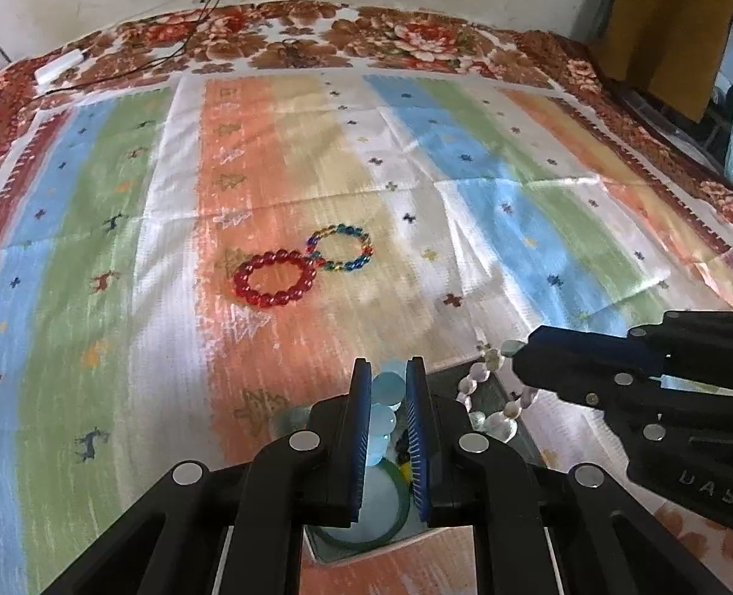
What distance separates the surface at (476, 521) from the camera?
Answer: 6.2 cm
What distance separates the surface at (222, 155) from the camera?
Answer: 45.4 cm
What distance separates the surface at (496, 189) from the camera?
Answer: 47.8 cm
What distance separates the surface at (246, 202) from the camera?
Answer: 40.3 cm
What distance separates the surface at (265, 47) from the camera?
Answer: 71.0 cm
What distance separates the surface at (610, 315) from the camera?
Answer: 36.5 cm
